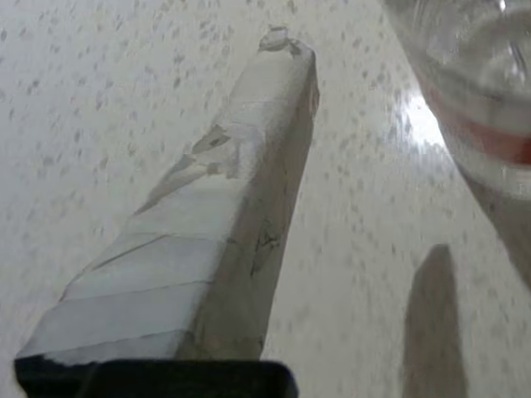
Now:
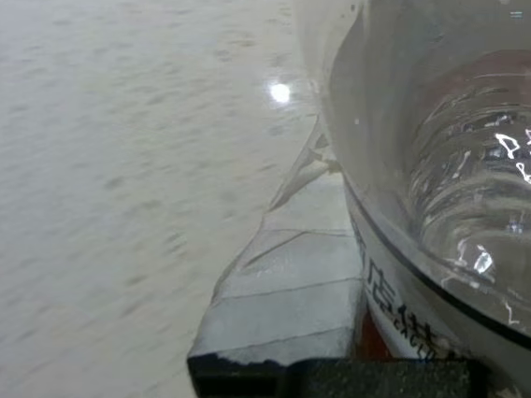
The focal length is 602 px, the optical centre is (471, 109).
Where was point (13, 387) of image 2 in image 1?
[114, 118]
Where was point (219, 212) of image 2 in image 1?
out of view
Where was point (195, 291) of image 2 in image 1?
[243, 42]
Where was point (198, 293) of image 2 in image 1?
[245, 43]
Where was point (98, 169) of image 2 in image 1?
out of view
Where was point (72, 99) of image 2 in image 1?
out of view
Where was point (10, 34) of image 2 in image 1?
out of view
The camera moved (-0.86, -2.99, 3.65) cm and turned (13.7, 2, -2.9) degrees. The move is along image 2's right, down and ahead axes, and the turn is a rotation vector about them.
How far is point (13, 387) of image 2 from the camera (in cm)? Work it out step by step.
Same point in image 1: (114, 118)
Lens distortion: small
With the camera's turn undone = (114, 118) rotated by (-13.7, -2, 2.9) degrees = (70, 247)
Shift in y = 247 - 387 = -140 px
Pixels from centre = 247 - 109 = 138 px
Depth = (focal length · move down - pixels from centre · move ahead) / shift = (602 · (-2.99) - 138 · 3.65) / (-140) = (-1799.98 - 503.7) / (-140) = -2303.68 / (-140) = 16.5 cm
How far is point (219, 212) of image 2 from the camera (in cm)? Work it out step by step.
Same point in image 1: out of view, so can't triangulate
Depth by eye ≈ 18.3 cm
